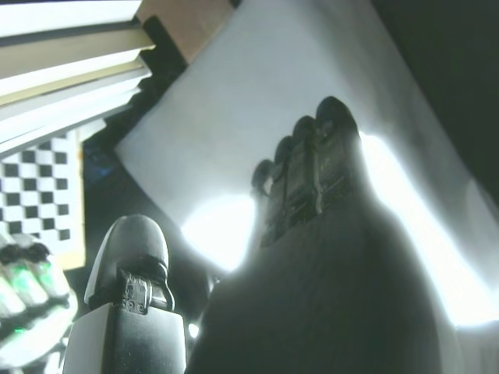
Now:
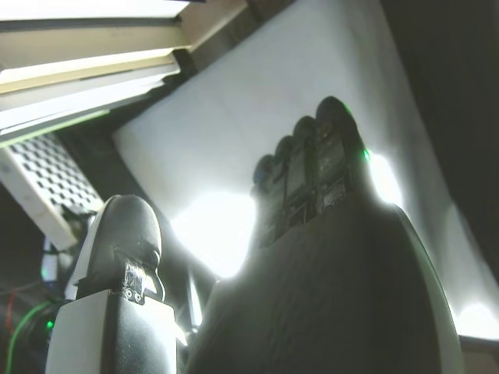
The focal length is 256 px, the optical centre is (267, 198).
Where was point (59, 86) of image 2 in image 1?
[21, 103]
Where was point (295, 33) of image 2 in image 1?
[266, 17]
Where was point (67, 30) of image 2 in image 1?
[15, 47]
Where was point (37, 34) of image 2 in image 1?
out of view
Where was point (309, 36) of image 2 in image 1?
[280, 18]
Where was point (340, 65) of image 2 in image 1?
[318, 44]
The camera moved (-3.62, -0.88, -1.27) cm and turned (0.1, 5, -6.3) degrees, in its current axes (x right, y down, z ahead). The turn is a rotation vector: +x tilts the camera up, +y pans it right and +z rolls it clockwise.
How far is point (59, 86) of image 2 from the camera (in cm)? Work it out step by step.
Same point in image 1: (21, 103)
Lens distortion: too large to triangulate
Depth by eye: about 17.1 cm
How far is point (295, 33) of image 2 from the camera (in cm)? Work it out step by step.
Same point in image 1: (266, 17)
Lens distortion: small
Without the rotation = (266, 17) rotated by (-0.1, -5, 6.3) degrees = (264, 17)
Disparity in x = 264 - 295 = -31 px
Pixels from centre = 264 - 267 = -3 px
Depth = (focal length * move right - pixels from centre * move ahead) / disparity = (256 * (-3.62) - (-3) * (-1.27)) / (-31) = (-926.72 - 3.81) / (-31) = -930.53 / (-31) = 30.0 cm
